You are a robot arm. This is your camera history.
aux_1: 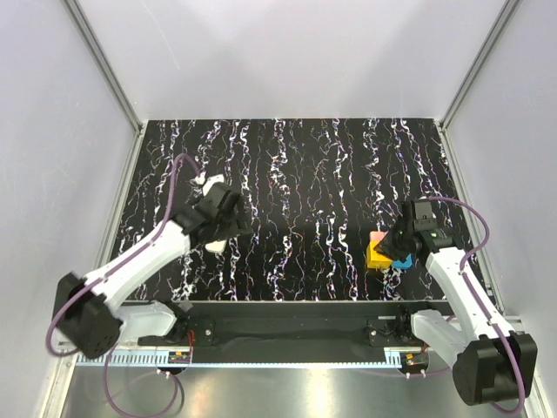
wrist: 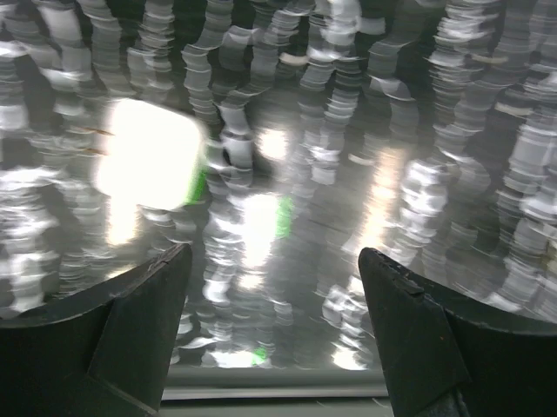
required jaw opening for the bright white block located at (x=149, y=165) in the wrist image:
7 cm
